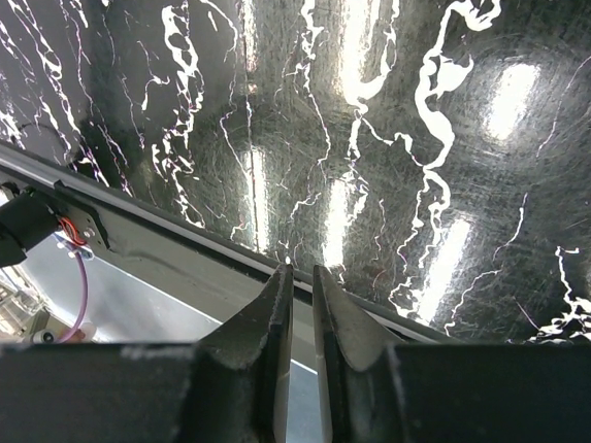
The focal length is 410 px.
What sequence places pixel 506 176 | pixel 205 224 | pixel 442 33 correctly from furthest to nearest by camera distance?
pixel 205 224 → pixel 506 176 → pixel 442 33

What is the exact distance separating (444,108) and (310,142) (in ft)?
0.290

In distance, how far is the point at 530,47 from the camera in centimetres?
16.8

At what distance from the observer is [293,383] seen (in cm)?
52.0

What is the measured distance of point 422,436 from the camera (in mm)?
31

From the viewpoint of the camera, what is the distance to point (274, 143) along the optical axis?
0.914ft

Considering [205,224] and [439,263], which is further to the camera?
[205,224]

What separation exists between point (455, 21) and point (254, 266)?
0.916 feet

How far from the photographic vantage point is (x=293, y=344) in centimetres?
44.8

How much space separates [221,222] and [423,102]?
22.2 centimetres

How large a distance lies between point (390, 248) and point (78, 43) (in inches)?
11.27

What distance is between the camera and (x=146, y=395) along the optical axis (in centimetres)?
3.2

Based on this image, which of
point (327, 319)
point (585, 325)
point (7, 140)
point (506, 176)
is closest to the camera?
point (327, 319)

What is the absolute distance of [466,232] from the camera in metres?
0.245

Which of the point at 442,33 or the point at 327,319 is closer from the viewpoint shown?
the point at 327,319

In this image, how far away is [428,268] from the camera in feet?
0.918

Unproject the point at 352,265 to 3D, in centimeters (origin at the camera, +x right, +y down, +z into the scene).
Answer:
(4.5, 3.5, 31.9)

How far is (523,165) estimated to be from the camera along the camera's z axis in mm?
201

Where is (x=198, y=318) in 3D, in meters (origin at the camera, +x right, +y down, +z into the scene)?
(-0.129, 0.130, 0.542)

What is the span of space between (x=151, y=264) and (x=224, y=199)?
0.211 metres

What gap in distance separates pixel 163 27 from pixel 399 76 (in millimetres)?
160

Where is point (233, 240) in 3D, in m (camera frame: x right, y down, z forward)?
(-0.058, 0.018, 0.384)

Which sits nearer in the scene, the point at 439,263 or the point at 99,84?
the point at 439,263
